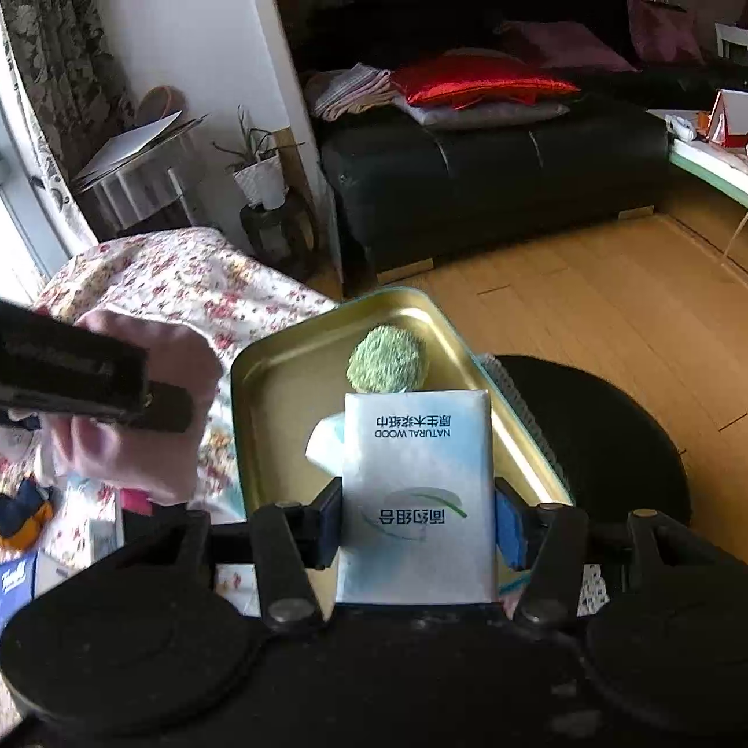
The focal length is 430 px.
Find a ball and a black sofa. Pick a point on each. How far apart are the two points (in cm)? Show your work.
Ball: at (390, 359), depth ≈ 33.0 cm
Black sofa: at (497, 168), depth ≈ 93.1 cm
Difference in the image plane ≈ 53.0 cm
Depth difference = 93.1 − 33.0 = 60.1 cm
Distance = √(difference in the image plane² + depth difference²) = √(53.0² + 60.1²) = 80.1 cm
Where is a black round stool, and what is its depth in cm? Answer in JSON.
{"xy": [595, 440], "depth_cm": 38.9}
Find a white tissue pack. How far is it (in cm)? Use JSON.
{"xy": [419, 492], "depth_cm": 12.0}
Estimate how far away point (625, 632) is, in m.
0.047
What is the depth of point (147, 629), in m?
0.044
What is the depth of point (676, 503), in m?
0.333
